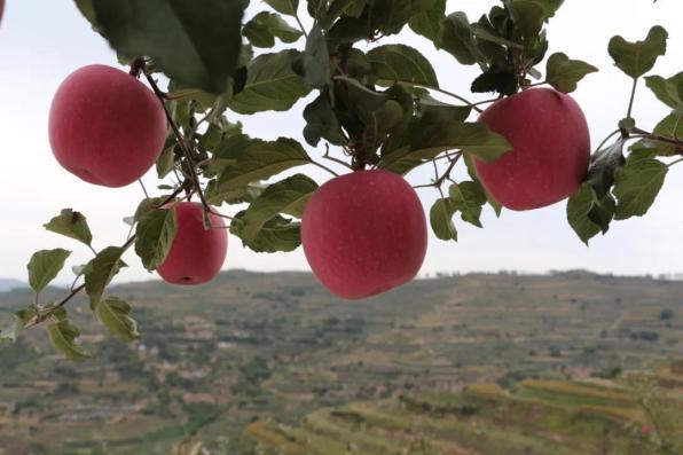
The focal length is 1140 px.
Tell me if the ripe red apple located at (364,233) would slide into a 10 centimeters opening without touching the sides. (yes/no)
Yes.
